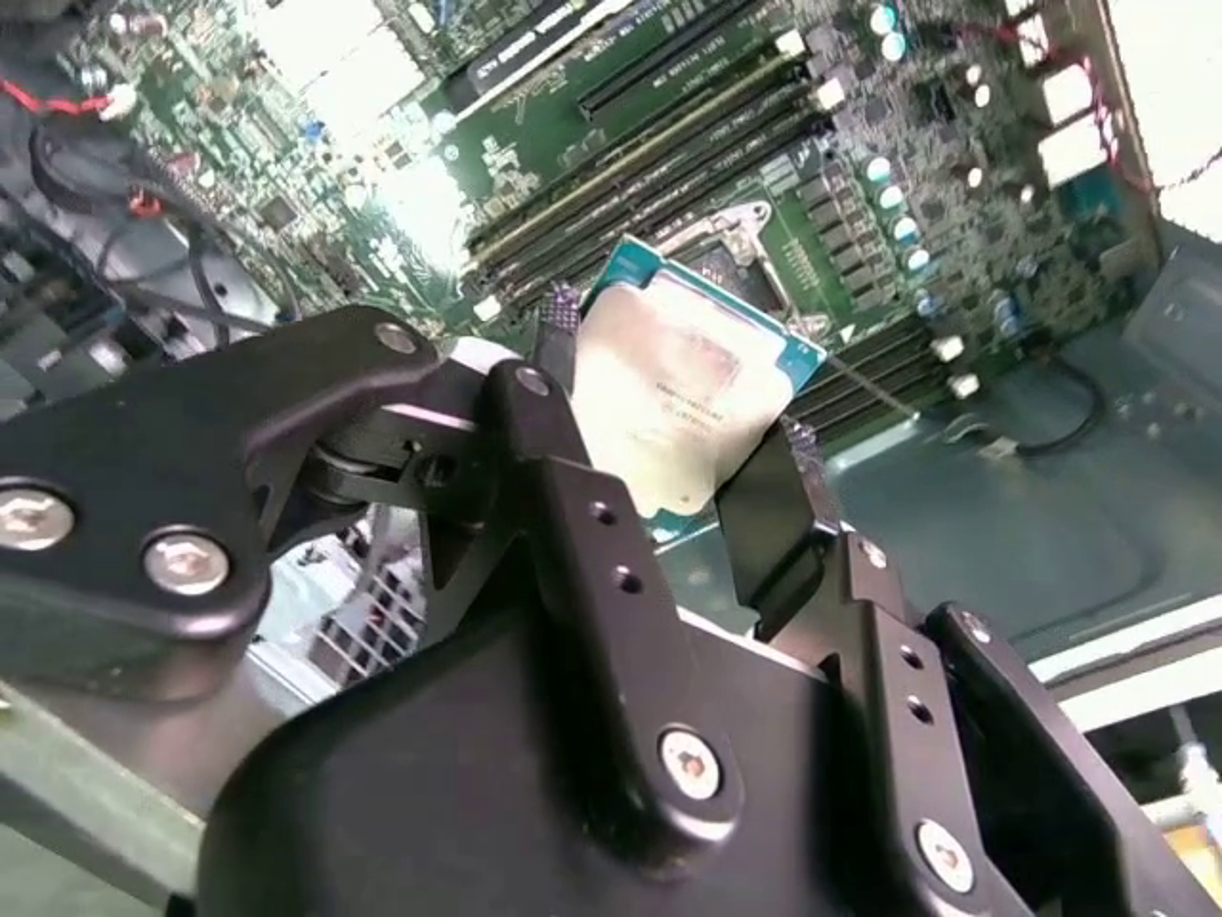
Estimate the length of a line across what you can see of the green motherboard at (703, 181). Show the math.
Actual size: about 35.3 cm
Edge pixels: (182, 181), (1112, 181)
Size in the image = 1112 - 182 = 930 px
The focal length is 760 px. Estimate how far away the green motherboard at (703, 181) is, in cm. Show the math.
Depth = focal length * actual size / size in the image = 760 * 35.3 / 930 = 28.8 cm
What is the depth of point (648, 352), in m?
0.141
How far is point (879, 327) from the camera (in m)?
0.320
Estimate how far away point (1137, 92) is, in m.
0.233
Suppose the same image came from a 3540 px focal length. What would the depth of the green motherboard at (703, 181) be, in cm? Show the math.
Depth = focal length * actual size / size in the image = 3540 * 35.3 / 930 = 134.4 cm
